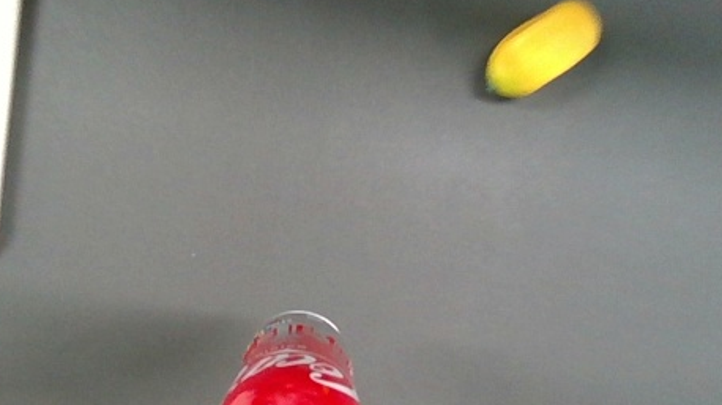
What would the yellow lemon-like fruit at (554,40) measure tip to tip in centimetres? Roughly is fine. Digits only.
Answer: 9
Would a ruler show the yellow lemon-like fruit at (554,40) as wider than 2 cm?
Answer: yes
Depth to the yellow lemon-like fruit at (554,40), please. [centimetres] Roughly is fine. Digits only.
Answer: 42
